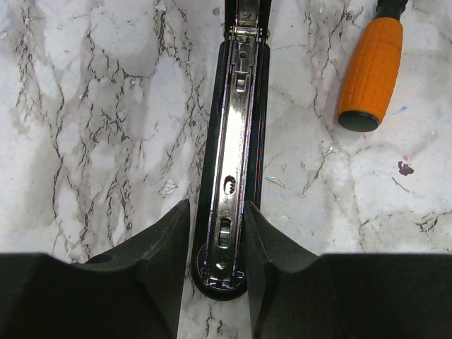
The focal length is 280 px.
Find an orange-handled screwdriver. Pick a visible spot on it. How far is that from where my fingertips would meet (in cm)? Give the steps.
Where the fingertips would meet: at (215, 208), depth ≈ 14.9 cm
Orange-handled screwdriver: at (372, 72), depth ≈ 14.7 cm
Forward = object depth − fingertip depth = 14.7 − 14.9 = -0.2 cm
Right of the fingertips ≈ 8.4 cm
Down from the fingertips ≈ -7.3 cm
Straight-line distance = √(forward² + right² + down²) = √((-0.2)² + 8.4² + (-7.3)²) = 11.1 cm
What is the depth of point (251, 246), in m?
0.097
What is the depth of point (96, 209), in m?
0.166
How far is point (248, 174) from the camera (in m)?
0.142
